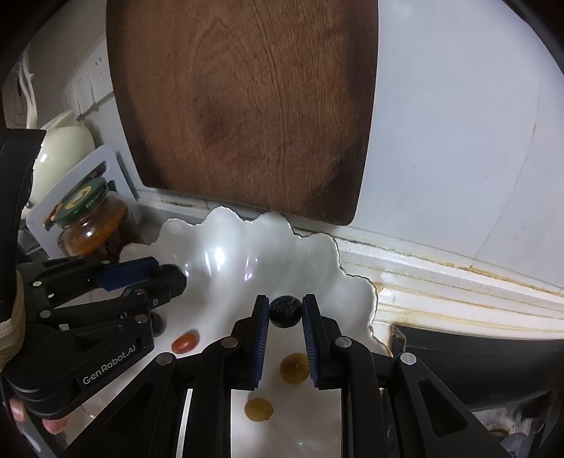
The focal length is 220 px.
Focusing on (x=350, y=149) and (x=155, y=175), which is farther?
(x=155, y=175)

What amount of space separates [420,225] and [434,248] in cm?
3.8

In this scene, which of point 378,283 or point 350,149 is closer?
point 350,149

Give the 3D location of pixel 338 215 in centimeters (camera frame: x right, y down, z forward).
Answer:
(4.2, -2.1, 16.5)

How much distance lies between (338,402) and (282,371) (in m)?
0.055

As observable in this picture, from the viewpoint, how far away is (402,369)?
0.187 ft

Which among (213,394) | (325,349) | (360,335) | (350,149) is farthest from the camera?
(360,335)

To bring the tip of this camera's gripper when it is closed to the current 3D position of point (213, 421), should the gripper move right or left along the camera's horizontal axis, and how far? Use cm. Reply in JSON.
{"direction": "left", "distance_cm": 2.0}

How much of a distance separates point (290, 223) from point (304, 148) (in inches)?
4.07

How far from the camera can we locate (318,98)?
11.0 centimetres

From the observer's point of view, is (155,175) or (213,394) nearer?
(213,394)

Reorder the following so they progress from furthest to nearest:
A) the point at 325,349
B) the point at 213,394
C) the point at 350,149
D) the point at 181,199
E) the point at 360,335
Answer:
1. the point at 181,199
2. the point at 360,335
3. the point at 350,149
4. the point at 325,349
5. the point at 213,394

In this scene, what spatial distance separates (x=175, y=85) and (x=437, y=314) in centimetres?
35.0

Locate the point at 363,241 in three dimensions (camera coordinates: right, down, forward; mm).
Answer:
(85, -1, 224)

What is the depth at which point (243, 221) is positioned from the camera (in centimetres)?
23.4

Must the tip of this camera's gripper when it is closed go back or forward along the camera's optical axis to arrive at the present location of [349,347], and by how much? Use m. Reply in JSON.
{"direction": "back", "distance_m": 0.057}

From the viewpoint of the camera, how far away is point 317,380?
65mm

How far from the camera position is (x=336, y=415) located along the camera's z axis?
0.120m

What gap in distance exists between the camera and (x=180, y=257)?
231mm

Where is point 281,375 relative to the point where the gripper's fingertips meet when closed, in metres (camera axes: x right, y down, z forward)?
(-0.004, 0.078, 0.033)

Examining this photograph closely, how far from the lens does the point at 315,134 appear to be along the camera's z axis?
12.8 cm

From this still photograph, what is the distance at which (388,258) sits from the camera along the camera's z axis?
0.212 metres

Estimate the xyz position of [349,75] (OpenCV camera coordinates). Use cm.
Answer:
(3.6, -9.4, 9.2)

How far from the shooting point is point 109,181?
247mm

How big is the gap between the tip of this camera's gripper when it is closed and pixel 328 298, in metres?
0.078
